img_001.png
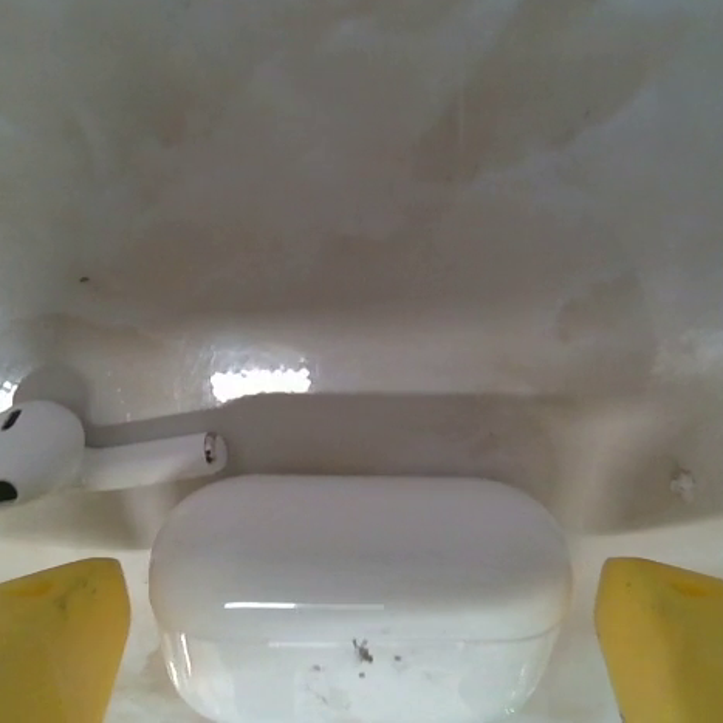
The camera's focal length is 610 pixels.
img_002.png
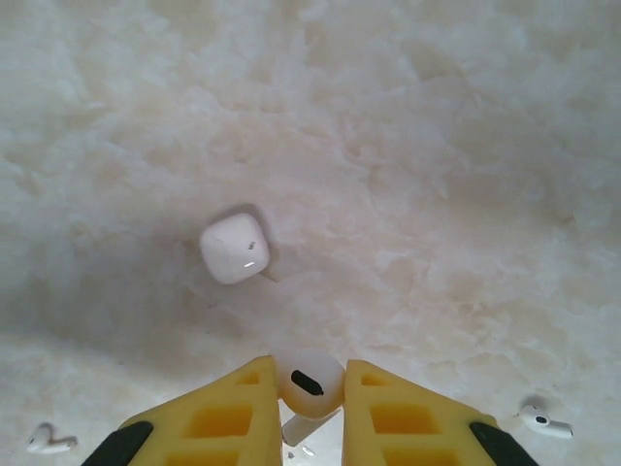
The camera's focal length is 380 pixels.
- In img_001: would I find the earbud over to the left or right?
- Left
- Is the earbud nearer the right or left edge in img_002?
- Right
